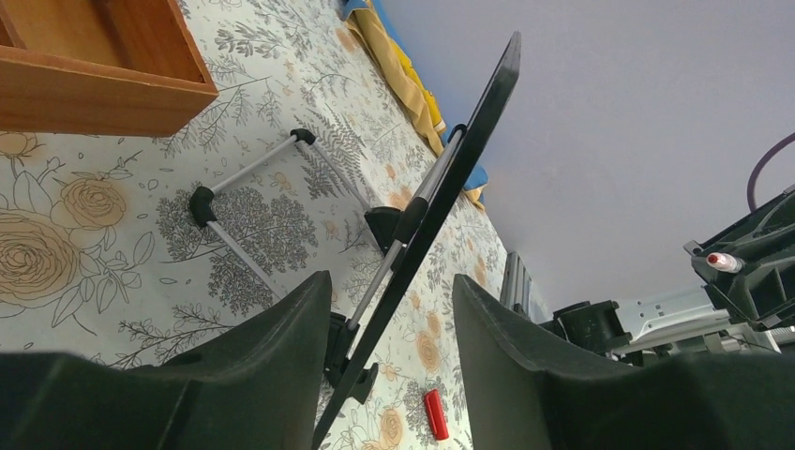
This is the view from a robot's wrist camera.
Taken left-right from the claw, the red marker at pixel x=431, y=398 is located 31 millimeters right.
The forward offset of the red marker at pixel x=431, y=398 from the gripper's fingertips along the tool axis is 34 millimeters.
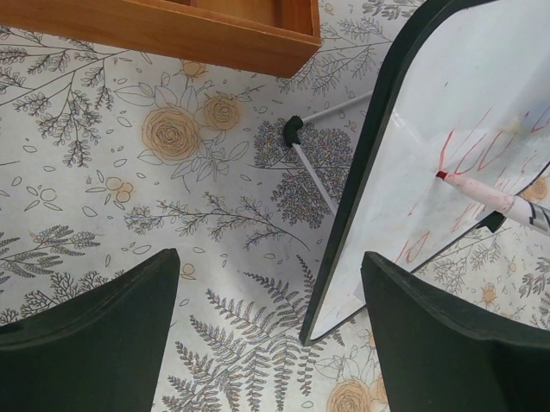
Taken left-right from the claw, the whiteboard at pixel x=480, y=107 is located 80 millimeters right.
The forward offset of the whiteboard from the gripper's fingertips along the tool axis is 39 millimeters.
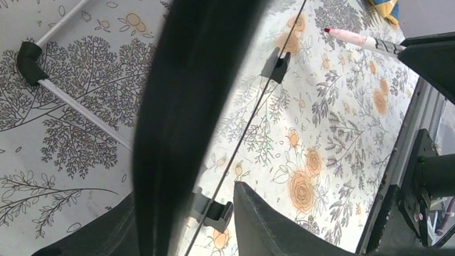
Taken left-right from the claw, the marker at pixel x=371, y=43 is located 138 millimeters right.
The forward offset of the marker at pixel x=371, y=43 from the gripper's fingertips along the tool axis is 151 millimeters.
